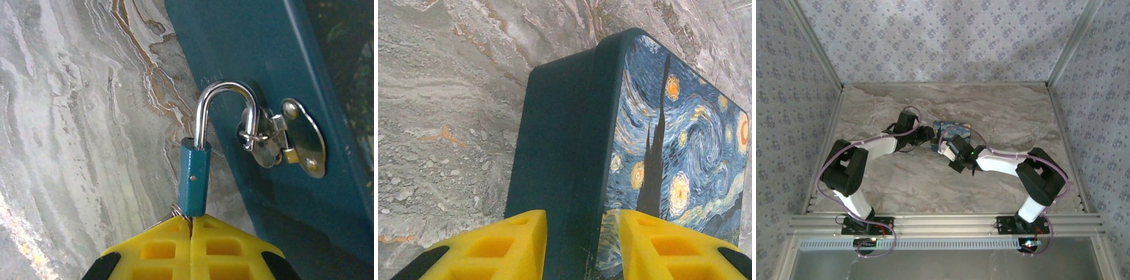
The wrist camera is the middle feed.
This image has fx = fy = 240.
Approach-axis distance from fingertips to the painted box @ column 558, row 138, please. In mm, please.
Approximately 32 mm
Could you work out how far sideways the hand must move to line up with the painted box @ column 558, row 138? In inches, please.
0.4 in left
